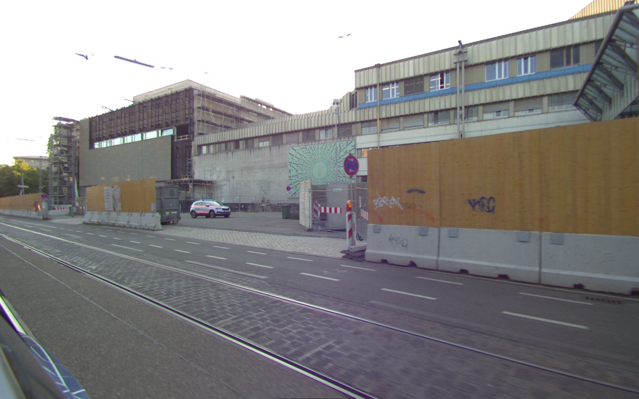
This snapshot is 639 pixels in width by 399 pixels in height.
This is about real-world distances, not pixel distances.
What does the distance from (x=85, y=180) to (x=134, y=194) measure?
200ft

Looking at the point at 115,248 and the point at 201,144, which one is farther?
the point at 201,144

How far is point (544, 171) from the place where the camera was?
21.3 ft

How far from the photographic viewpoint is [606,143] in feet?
19.3

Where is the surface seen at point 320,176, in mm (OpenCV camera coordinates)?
(769, -2591, 39724)

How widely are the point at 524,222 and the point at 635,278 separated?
1.83m

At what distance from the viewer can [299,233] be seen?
628 inches

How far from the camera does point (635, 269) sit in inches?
222

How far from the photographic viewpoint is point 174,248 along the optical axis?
39.1 feet

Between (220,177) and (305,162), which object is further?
(220,177)

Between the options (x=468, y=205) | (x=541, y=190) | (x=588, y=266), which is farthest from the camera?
(x=468, y=205)

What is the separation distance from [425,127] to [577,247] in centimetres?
2934

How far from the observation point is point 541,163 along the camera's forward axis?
6.51 m

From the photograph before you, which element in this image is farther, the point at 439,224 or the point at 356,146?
the point at 356,146

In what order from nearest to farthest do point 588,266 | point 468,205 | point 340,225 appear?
point 588,266
point 468,205
point 340,225

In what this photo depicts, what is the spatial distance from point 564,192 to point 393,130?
30196 mm

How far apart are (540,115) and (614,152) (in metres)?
27.2

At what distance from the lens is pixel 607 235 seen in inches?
232

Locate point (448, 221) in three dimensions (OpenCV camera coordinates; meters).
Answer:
(3.12, 0.53, 7.76)

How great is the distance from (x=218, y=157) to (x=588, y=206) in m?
47.7

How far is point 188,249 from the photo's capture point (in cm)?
1167

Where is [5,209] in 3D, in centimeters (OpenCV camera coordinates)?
(-5402, 194, 5802)

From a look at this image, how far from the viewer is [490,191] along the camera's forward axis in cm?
715
